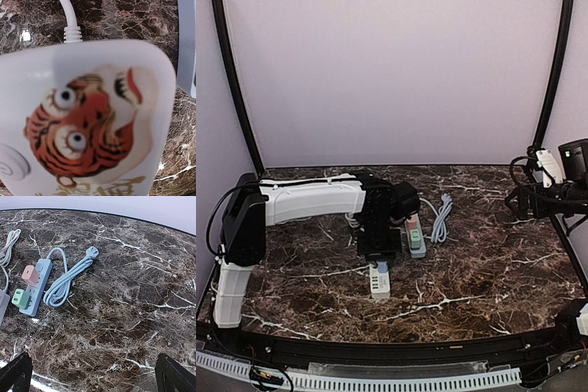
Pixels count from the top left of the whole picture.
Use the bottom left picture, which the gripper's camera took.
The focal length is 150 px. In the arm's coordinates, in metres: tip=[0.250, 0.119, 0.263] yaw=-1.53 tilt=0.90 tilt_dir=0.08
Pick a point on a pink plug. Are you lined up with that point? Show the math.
Pink plug: at (30, 274)
Going straight down, the gripper lands at: (100, 358)
Error right in the picture ≈ -0.174 m
Error up in the picture ≈ 0.193 m
Picture right, in the arm's axes = (cos(yaw), sin(yaw)) = (cos(-1.53), sin(-1.53)) = (0.041, -0.999)
Picture up, in the arm's axes = (-sin(yaw), cos(yaw)) = (0.999, 0.041)
Move = error right × picture right + error up × picture up = -0.174 × (0.041, -0.999) + 0.193 × (0.999, 0.041) = (0.186, 0.182) m
Target = tip + move = (0.250, 0.119) + (0.186, 0.182) = (0.436, 0.301) m
Distance to move = √(0.186² + 0.182²) = 0.260 m
Lined up (within 0.02 m)? 0.260 ≥ 0.02, so no
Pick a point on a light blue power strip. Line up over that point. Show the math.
Light blue power strip: at (39, 282)
Going straight down, the gripper lands at: (100, 358)
Error right in the picture ≈ -0.163 m
Error up in the picture ≈ 0.193 m
Picture right, in the arm's axes = (cos(yaw), sin(yaw)) = (cos(-1.53), sin(-1.53)) = (0.041, -0.999)
Picture up, in the arm's axes = (-sin(yaw), cos(yaw)) = (0.999, 0.041)
Move = error right × picture right + error up × picture up = -0.163 × (0.041, -0.999) + 0.193 × (0.999, 0.041) = (0.186, 0.171) m
Target = tip + move = (0.250, 0.119) + (0.186, 0.171) = (0.436, 0.290) m
Distance to move = √(0.186² + 0.171²) = 0.253 m
Lined up before the move (within 0.02 m)? 0.253 ≥ 0.02, so no
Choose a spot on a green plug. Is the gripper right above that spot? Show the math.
Green plug: at (20, 298)
Going straight down, the gripper lands at: (100, 358)
Error right in the picture ≈ -0.186 m
Error up in the picture ≈ 0.128 m
Picture right, in the arm's axes = (cos(yaw), sin(yaw)) = (cos(-1.53), sin(-1.53)) = (0.041, -0.999)
Picture up, in the arm's axes = (-sin(yaw), cos(yaw)) = (0.999, 0.041)
Move = error right × picture right + error up × picture up = -0.186 × (0.041, -0.999) + 0.128 × (0.999, 0.041) = (0.120, 0.191) m
Target = tip + move = (0.250, 0.119) + (0.120, 0.191) = (0.370, 0.310) m
Distance to move = √(0.120² + 0.191²) = 0.226 m
Lined up (within 0.02 m)? 0.226 ≥ 0.02, so no
